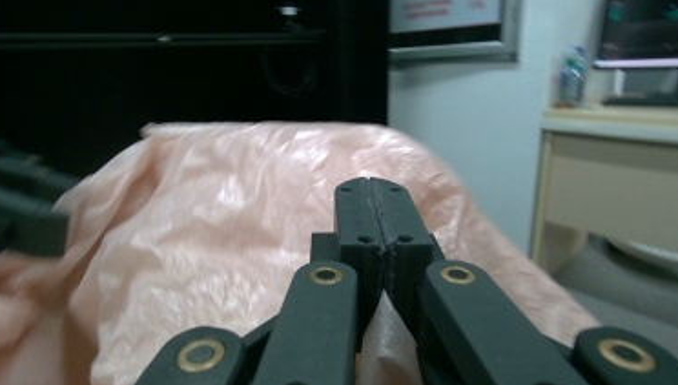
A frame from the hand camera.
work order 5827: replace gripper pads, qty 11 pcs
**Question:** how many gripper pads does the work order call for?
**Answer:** 11 pcs

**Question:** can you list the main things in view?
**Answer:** gripper, pink plastic sheet or bag, bottle, desk, screen, framed sign, dark panel

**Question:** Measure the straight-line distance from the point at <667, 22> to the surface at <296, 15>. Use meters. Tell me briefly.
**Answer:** ~1.34 m

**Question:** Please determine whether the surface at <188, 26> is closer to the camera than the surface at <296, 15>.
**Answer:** Yes.

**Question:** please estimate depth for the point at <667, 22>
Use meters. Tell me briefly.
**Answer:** Around 1.40 m.

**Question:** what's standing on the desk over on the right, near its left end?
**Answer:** a clear plastic bottle

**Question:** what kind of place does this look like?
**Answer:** indoors, an office or lab

